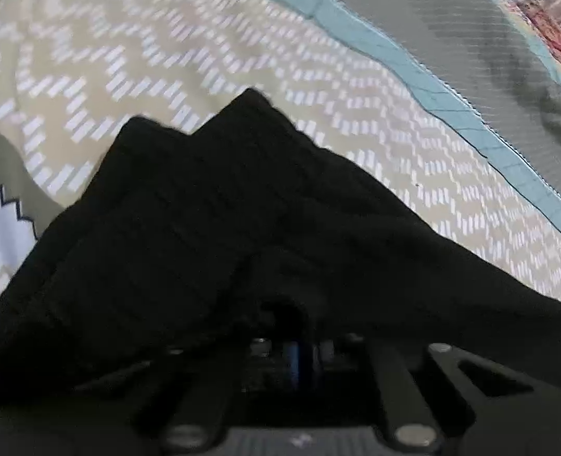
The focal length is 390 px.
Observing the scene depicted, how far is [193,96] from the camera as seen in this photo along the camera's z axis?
187 millimetres

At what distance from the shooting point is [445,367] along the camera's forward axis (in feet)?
0.260

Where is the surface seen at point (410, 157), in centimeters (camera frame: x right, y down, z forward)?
(9.3, -5.0, 26.6)

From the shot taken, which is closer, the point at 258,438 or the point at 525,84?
the point at 258,438

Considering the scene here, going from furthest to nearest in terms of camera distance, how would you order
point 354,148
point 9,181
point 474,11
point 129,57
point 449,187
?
point 474,11 > point 449,187 > point 354,148 > point 129,57 > point 9,181

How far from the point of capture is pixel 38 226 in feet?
0.390

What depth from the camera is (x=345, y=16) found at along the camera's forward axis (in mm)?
344

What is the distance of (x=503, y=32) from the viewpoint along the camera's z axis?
0.458 metres

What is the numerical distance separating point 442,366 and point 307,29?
285mm

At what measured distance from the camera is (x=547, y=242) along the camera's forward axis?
34.9cm

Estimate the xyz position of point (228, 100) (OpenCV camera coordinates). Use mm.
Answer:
(-28, -67, 197)

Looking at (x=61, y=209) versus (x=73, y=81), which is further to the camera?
(x=73, y=81)

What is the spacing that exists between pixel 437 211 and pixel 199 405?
225mm

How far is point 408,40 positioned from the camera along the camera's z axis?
0.397m

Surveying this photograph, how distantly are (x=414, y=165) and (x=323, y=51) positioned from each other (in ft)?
0.372

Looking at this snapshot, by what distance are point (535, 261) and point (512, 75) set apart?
13.13 inches

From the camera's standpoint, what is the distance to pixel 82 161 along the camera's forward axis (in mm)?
139

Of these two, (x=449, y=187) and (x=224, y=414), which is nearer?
(x=224, y=414)

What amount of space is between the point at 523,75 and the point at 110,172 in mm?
597

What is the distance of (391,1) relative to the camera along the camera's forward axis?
0.412 metres

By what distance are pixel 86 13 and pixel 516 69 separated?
22.47 inches

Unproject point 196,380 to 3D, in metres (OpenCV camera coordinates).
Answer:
(-0.018, 0.033, 0.078)

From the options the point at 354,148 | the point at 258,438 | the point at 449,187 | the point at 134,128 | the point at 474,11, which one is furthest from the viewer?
the point at 474,11
